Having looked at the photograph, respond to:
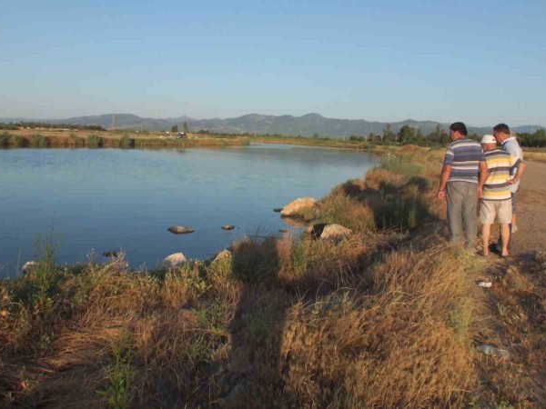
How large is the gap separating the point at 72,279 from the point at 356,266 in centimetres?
435

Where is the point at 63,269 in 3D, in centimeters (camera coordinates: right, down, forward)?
(-329, 102, 718)

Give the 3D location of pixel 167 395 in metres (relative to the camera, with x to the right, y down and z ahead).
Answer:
(-0.89, 1.63, 3.91)

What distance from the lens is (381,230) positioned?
12.5 m

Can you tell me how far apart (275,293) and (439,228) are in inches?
204

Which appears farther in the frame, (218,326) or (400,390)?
(218,326)

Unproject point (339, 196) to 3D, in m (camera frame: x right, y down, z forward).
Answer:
(2.59, -0.30, 18.07)

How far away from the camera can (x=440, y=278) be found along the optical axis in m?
5.42

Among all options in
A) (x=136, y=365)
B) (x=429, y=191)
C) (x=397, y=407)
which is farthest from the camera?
(x=429, y=191)

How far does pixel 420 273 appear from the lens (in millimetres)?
5508

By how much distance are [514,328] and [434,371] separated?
1780mm

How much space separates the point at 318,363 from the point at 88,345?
231 cm

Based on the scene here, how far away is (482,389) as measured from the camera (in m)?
4.03

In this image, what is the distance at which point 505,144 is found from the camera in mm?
8320

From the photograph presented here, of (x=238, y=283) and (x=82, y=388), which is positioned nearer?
(x=82, y=388)

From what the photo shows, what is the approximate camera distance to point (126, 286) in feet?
20.5

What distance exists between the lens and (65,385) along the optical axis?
12.9 feet

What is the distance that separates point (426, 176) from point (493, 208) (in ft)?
50.5

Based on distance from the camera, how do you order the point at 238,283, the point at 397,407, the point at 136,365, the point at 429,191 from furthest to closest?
the point at 429,191 → the point at 238,283 → the point at 136,365 → the point at 397,407

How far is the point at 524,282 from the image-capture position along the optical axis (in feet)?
21.1

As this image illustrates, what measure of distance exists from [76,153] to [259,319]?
47.9m

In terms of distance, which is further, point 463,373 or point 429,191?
point 429,191

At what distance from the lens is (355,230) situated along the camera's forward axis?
44.0ft
